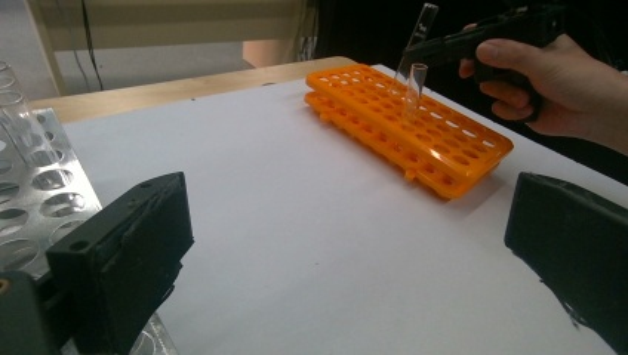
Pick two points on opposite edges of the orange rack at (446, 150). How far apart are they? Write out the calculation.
Physical size: about 23.8 cm
Edges: (307, 80), (486, 173)
Size in the image = sqrt((486 - 307)^2 + (173 - 80)^2) = 202 px
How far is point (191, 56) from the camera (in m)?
2.211
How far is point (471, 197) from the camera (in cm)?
35.9
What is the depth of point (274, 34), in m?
1.784
